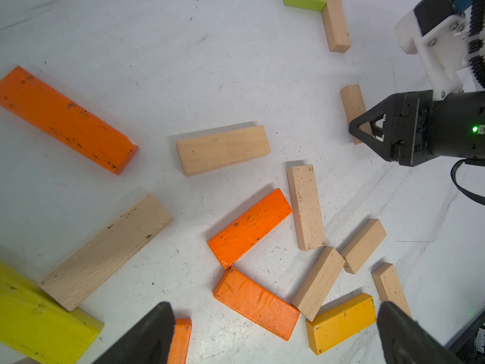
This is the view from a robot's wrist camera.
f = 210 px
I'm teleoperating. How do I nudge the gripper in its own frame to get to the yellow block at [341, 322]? The move is 3.2 inches right, 5.7 inches down and 3.5 inches forward.
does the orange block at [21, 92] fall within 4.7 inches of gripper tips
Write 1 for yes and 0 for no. 0
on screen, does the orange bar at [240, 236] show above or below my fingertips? The orange bar at [240, 236] appears above the fingertips in the camera image.
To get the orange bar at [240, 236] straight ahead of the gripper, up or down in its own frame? In the tool frame, pointing straight at the orange bar at [240, 236] requires the gripper to move down.
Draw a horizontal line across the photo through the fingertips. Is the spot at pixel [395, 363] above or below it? The spot at pixel [395, 363] appears below the fingertips in the photo.
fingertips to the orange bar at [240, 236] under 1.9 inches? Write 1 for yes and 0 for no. 0
